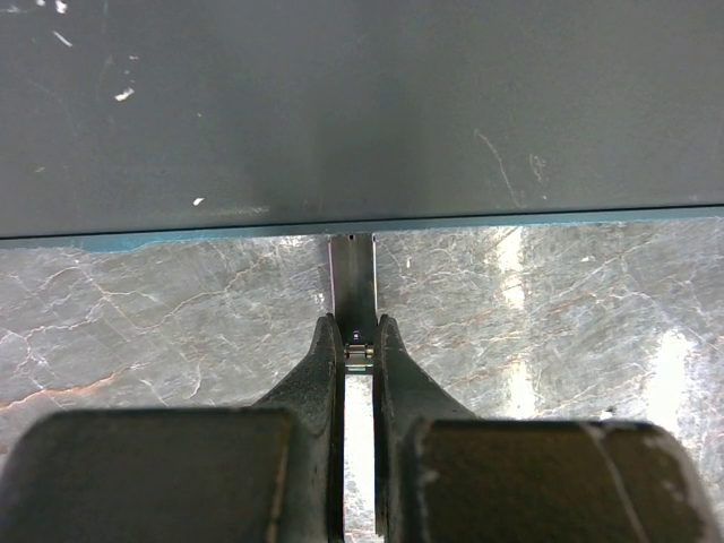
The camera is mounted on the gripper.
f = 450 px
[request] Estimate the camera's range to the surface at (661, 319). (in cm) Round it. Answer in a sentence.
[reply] That's 16 cm.
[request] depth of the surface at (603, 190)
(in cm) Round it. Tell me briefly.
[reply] Maybe 9 cm.
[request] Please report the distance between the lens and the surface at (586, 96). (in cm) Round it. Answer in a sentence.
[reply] The depth is 9 cm.
